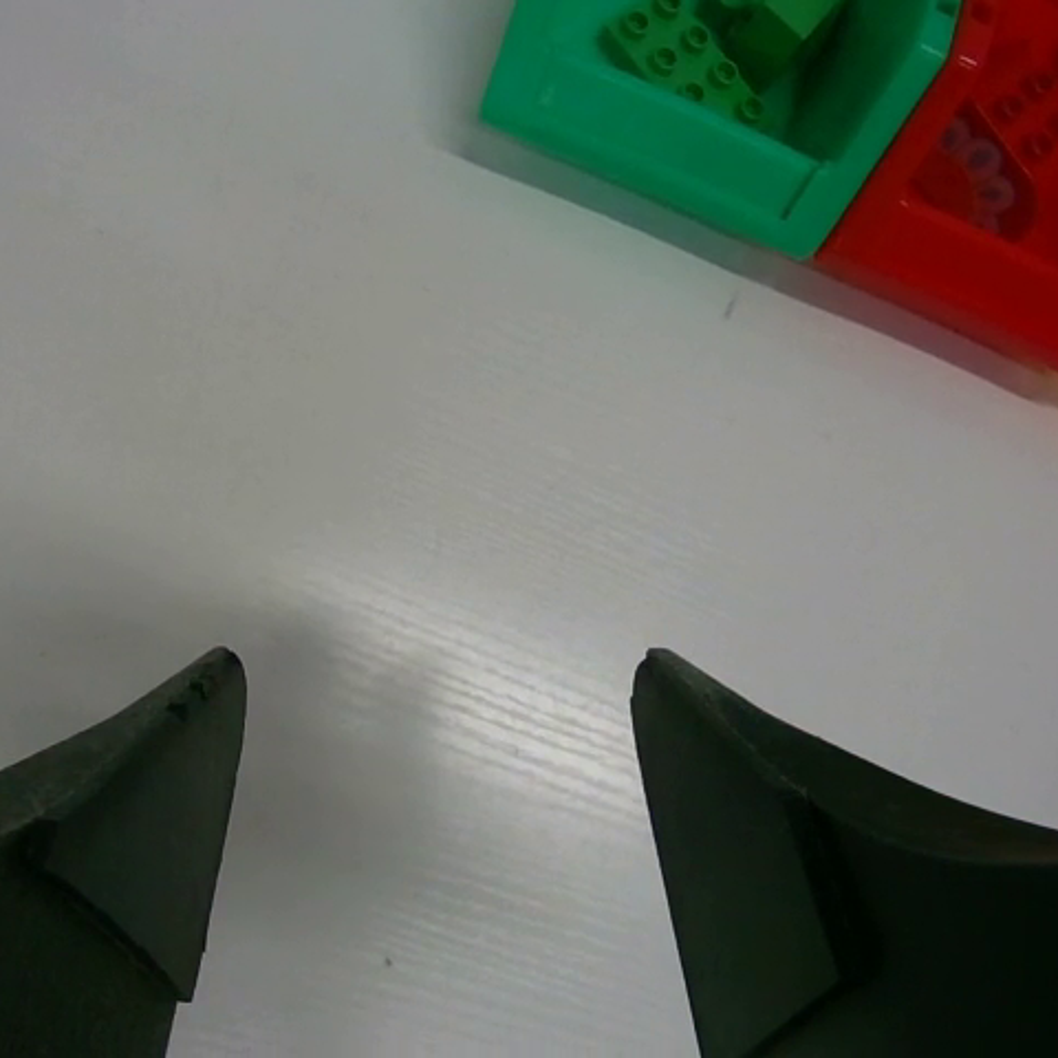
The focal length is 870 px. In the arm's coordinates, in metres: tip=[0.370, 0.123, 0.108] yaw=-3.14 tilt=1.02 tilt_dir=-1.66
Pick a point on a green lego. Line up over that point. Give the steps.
Green lego: at (662, 42)
Where the gripper would land: (380, 679)
Error right in the picture ~ 0.097 m
Error up in the picture ~ 0.222 m
Picture right, in the arm's axes = (cos(yaw), sin(yaw)) = (cos(-3.14), sin(-3.14)) = (-1.000, -0.002)
Picture up, in the arm's axes = (-sin(yaw), cos(yaw)) = (0.002, -1.000)
Move = error right * picture right + error up * picture up = 0.097 * (-1.000, -0.002) + 0.222 * (0.002, -1.000) = (-0.097, -0.222) m
Target = tip + move = (0.370, 0.123) + (-0.097, -0.222) = (0.273, -0.099) m
Length of the move = sqrt((-0.097)**2 + (-0.222)**2) = 0.242 m
Lined up to begin with (within 0.02 m)? 0.242 >= 0.02, so no
